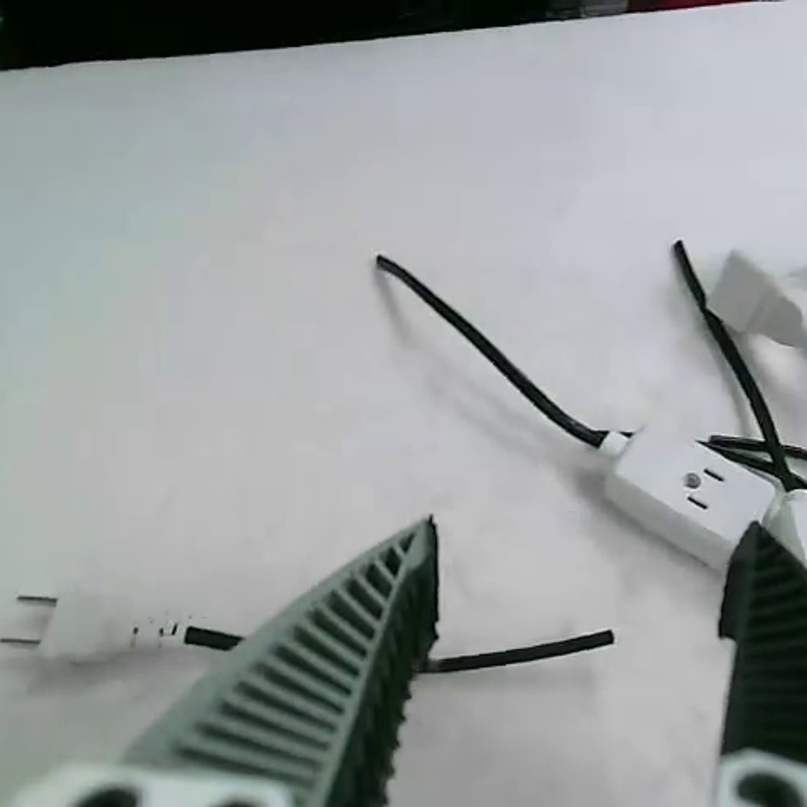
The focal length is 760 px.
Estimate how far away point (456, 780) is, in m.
0.199
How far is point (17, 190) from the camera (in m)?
0.280
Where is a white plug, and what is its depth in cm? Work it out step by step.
Pixel: (78, 626)
Endpoints: (22, 627), (184, 627)
Apparent span = 184 - 22 = 162 px
True span: about 4.5 cm
Distance from the camera = focal length * true span / apparent span = 760 * 4.5 / 162 = 21.1 cm
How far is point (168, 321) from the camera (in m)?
0.260
